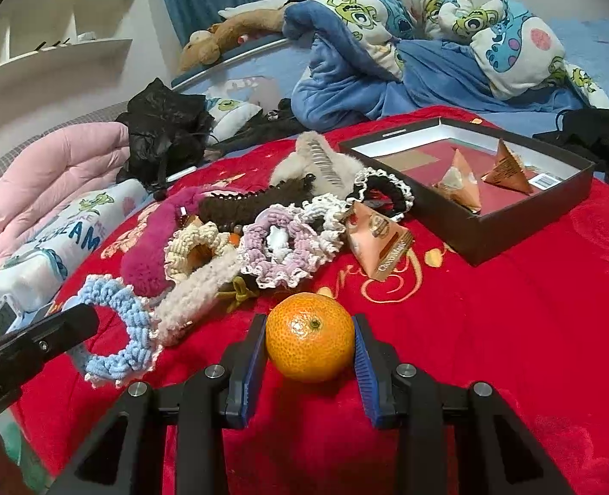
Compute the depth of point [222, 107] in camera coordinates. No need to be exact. It's roughly 46 inches from the lens.
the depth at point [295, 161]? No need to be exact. I'd say 10 inches.
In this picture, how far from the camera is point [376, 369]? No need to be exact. It's 3 inches away.
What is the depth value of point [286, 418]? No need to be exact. 4 inches from the camera.
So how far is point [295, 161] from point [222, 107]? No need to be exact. My estimate is 46 inches.
